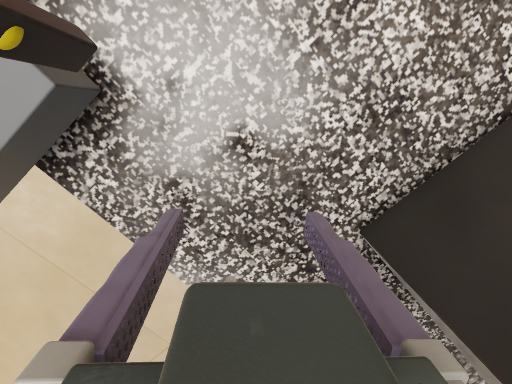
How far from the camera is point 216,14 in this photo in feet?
0.754

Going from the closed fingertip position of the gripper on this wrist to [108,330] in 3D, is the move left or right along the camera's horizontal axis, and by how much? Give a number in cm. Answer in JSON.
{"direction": "left", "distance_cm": 3.6}

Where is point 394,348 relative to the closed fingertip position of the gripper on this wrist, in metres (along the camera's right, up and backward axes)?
(0.048, -0.026, 0.094)

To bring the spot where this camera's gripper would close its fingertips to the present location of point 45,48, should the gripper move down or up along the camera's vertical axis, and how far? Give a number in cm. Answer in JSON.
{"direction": "up", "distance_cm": 8.8}

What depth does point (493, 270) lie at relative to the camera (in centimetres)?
17.7

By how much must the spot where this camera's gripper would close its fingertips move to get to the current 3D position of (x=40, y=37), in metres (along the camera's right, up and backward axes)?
(-0.089, 0.089, 0.056)

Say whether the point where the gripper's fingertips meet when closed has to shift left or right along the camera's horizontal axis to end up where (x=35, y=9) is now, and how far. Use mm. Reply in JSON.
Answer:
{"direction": "left", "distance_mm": 91}

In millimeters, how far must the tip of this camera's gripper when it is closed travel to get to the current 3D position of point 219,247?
154

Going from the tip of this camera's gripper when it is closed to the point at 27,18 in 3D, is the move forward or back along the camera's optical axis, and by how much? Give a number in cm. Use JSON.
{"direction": "back", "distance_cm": 6.7}

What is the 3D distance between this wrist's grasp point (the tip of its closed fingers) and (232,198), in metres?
0.124

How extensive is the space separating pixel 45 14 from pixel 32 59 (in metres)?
0.022

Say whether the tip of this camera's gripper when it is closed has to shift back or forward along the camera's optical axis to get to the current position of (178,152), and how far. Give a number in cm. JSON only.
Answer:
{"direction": "forward", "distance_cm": 10.1}

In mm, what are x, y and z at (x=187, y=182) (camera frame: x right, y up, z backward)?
(-76, 11, -279)

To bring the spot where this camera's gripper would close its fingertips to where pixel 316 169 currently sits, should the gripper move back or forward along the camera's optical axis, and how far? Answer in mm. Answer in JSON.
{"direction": "forward", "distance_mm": 117}

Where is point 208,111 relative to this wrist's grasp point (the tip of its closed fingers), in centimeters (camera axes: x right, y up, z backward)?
(-4.2, 10.2, -8.9)

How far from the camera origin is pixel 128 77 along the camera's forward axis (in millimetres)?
242

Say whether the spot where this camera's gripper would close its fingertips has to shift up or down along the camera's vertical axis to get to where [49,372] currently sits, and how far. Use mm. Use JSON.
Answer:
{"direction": "down", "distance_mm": 22}

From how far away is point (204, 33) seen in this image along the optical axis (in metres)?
0.234

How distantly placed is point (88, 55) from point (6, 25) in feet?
0.184

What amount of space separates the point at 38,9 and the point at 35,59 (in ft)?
0.071
